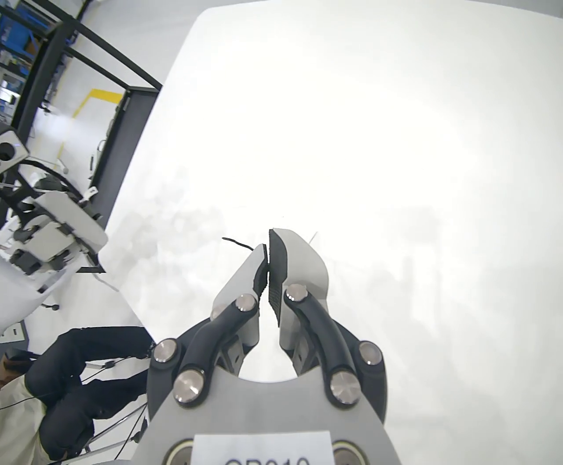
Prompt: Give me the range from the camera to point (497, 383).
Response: 15.8 centimeters

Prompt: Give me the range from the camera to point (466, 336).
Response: 17.3 centimeters

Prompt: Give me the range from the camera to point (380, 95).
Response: 23.2 centimeters

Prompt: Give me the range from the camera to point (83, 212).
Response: 18.1 centimeters

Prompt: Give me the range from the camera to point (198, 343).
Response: 7.0 centimeters

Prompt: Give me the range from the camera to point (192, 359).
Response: 6.4 centimeters

